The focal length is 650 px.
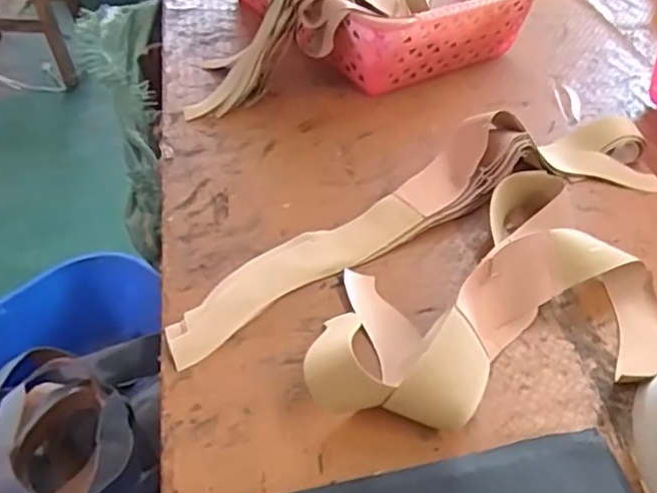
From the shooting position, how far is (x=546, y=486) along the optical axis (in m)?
0.423

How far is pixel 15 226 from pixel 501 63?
1162 mm

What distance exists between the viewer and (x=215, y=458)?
46.0 centimetres

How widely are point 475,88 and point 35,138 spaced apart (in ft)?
4.453

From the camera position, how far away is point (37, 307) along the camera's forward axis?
49.72 inches

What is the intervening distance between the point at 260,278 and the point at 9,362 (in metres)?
0.809

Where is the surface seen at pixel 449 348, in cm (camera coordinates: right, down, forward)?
(8.6, 7.2, 45.7)

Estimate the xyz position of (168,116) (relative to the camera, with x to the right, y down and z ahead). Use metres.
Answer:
(-0.174, -0.145, 0.748)

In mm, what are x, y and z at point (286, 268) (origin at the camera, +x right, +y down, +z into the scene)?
(-34, 18, 582)

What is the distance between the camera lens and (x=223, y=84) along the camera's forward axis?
0.772m

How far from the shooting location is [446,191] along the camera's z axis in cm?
63.9

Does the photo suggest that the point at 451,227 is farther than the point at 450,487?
Yes

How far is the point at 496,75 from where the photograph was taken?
2.763 ft

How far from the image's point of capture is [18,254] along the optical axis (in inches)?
57.71

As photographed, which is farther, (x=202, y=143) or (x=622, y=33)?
(x=622, y=33)

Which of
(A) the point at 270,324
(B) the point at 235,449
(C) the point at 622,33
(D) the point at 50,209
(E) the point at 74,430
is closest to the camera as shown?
(B) the point at 235,449

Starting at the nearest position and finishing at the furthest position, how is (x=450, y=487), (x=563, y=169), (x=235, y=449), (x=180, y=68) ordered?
(x=450, y=487)
(x=235, y=449)
(x=563, y=169)
(x=180, y=68)

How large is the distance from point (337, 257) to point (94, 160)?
1.262 metres

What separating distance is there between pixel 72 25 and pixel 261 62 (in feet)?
4.843

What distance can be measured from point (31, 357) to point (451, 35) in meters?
0.878

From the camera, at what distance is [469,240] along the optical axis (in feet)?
2.027

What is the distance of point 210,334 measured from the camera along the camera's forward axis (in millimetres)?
525
